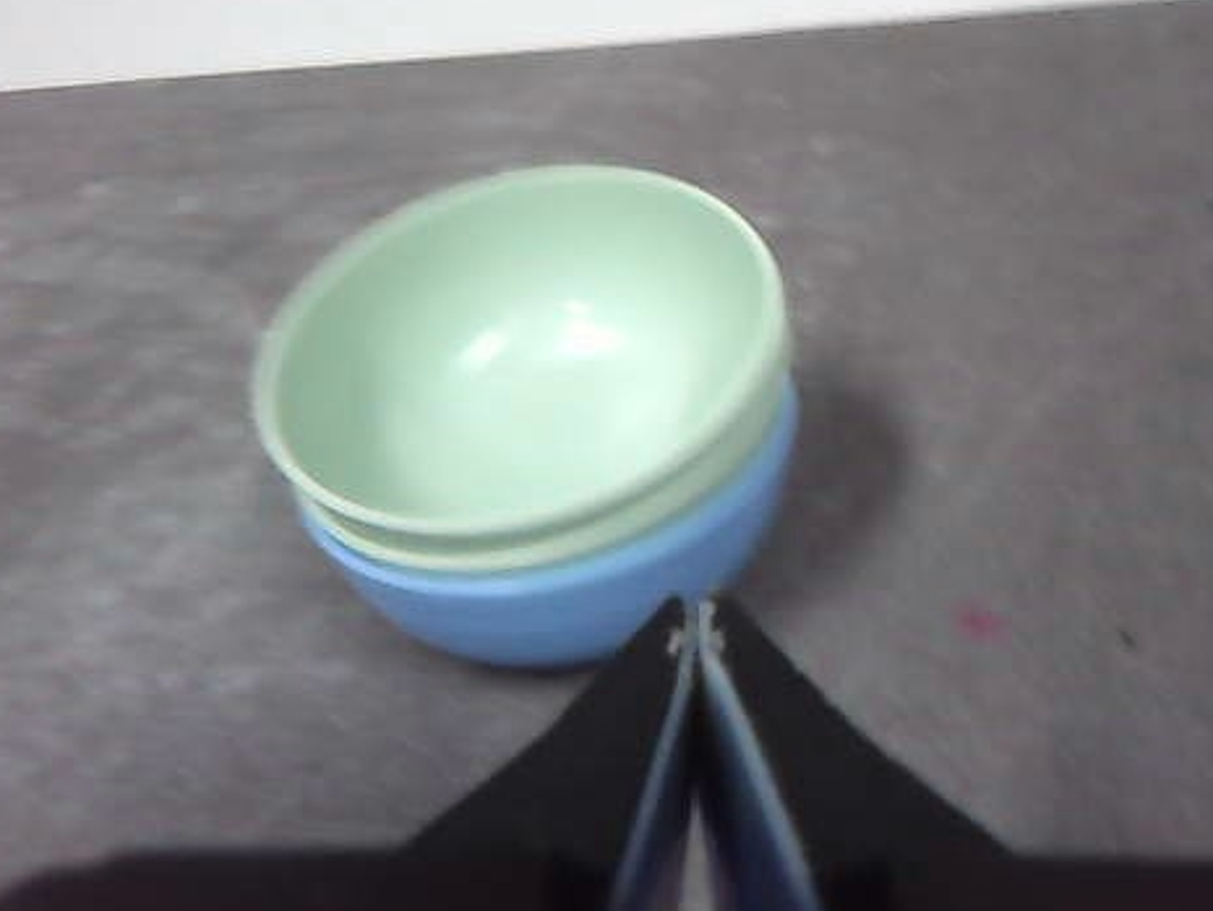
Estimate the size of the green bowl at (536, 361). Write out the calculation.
Physical size ≈ 13.1 cm
Edges: (267, 448), (780, 288)
Size in the image = √((780 − 267)² + (448 − 288)²) = 537 px
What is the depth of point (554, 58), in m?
0.756
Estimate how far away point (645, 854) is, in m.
0.091
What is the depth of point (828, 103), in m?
0.634
